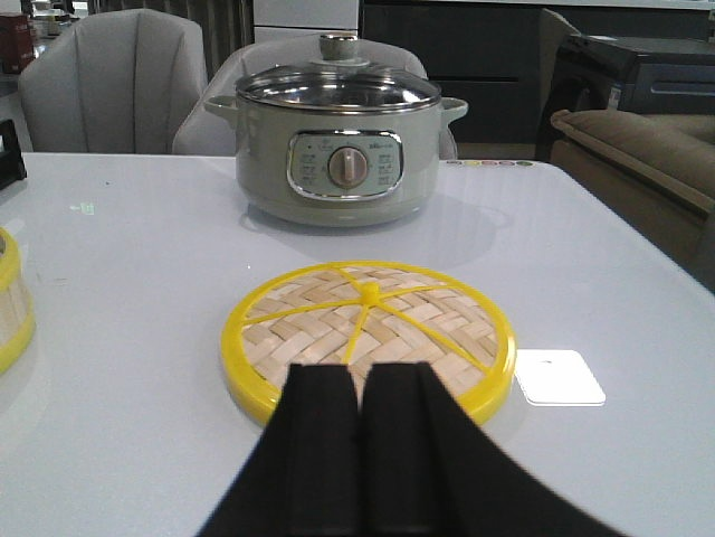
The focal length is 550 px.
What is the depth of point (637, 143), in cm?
134.2
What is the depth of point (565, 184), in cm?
80.2
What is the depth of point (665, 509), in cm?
30.8
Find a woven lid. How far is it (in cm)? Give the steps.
Location: (355, 313)
Endpoints: (222, 341), (514, 341)
Size in the image = 514 - 222 = 292 px
Real size ≈ 21.5 cm
Distance = focal length × real size / size in the image = 550 × 21.5 / 292 = 40.5 cm
